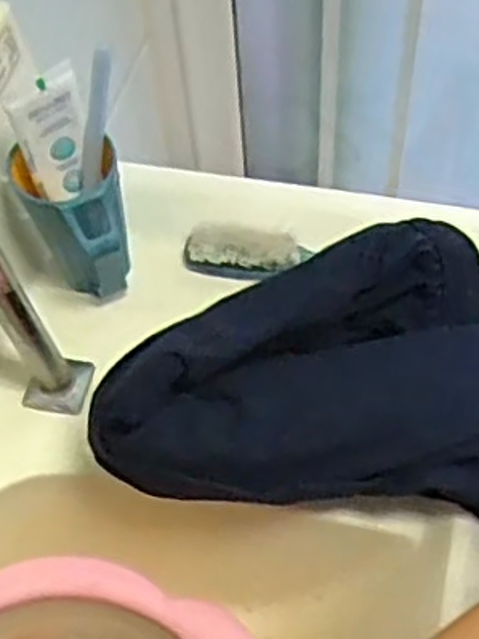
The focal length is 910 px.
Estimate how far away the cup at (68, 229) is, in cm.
64.7
